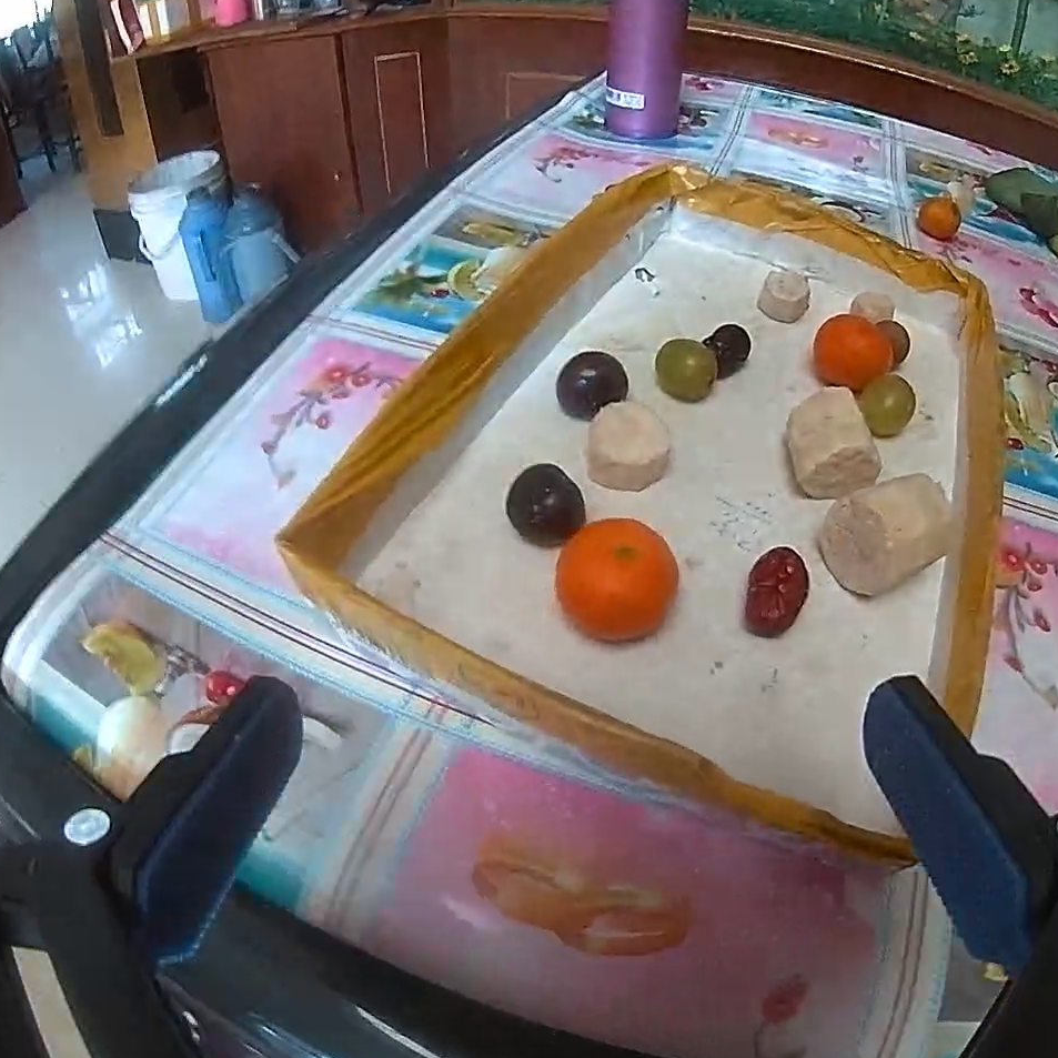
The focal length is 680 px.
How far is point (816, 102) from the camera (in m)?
0.57
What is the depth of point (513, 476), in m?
0.24
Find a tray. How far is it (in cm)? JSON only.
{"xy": [413, 430], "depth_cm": 21.6}
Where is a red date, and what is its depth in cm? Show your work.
Position in the image: (776, 591)
Endpoints: (769, 639), (784, 548)
Apparent size = √((784 - 769)² + (639 - 548)²) = 92 px
True size ≈ 2.8 cm
Depth = focal length · true size / apparent size = 680 · 2.8 / 92 = 20.7 cm
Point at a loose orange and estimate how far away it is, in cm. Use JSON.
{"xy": [939, 218], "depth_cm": 40.1}
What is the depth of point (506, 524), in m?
0.23
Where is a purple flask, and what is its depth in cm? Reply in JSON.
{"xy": [648, 13], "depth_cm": 43.2}
